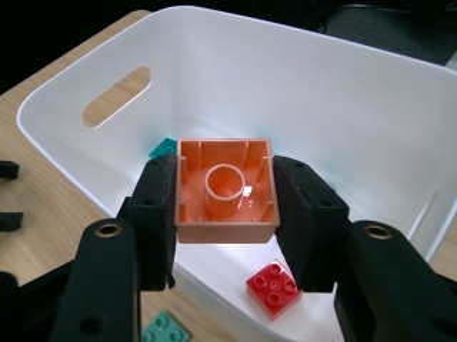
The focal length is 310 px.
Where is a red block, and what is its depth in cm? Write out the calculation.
Pixel: (274, 287)
Opposite edges: (260, 270), (288, 307)
Span in pixels = √((288 - 260)² + (307 - 270)²) = 46 px
Physical span ≈ 3.3 cm
Distance from the camera = focal length × physical span / span in pixels = 310 × 3.3 / 46 = 22.2 cm
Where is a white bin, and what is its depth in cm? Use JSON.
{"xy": [396, 79], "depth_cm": 19.6}
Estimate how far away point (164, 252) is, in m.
0.078
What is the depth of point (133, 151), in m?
0.335
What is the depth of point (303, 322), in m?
0.237
